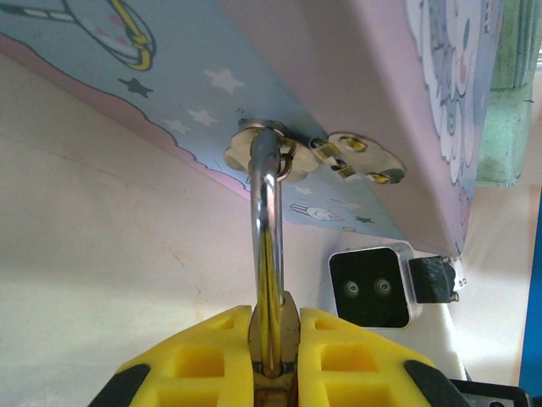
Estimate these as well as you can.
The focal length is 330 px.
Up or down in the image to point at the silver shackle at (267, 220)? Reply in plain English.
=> Up in the wrist-cam view.
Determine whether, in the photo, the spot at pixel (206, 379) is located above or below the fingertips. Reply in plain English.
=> In the photo, the spot at pixel (206, 379) is below the fingertips.
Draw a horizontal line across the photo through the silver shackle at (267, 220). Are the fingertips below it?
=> Yes.
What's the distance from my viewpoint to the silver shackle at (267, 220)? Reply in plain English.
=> Approximately 7 cm.
